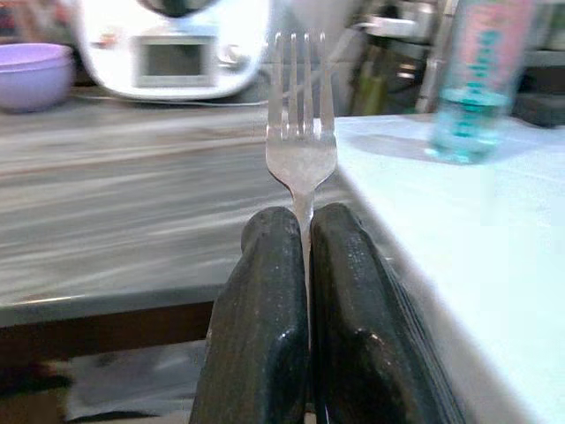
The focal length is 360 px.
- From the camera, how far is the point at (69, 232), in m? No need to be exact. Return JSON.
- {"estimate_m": 0.27}
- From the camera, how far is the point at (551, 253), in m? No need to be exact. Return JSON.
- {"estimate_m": 0.27}
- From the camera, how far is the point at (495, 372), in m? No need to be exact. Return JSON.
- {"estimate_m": 0.18}
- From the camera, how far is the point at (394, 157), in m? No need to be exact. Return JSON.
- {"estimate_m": 0.43}
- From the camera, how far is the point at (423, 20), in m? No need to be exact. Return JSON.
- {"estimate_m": 0.56}
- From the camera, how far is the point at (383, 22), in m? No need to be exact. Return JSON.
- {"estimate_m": 0.58}
